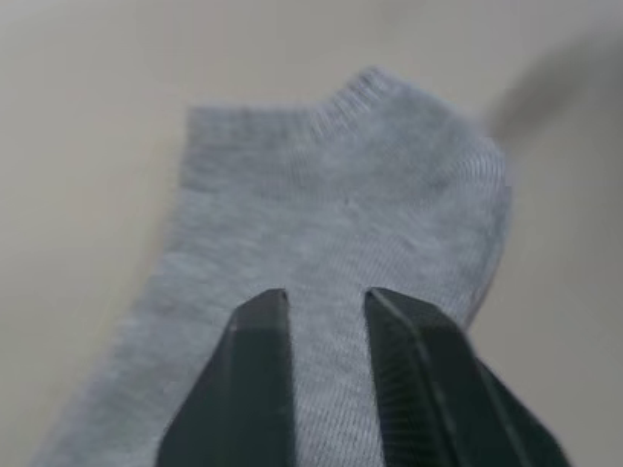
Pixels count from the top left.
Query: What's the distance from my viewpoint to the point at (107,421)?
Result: Close to 12.4 centimeters.
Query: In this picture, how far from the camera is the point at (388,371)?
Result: Roughly 8.3 centimeters from the viewpoint.
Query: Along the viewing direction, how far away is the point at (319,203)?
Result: About 16.4 centimeters from the camera.
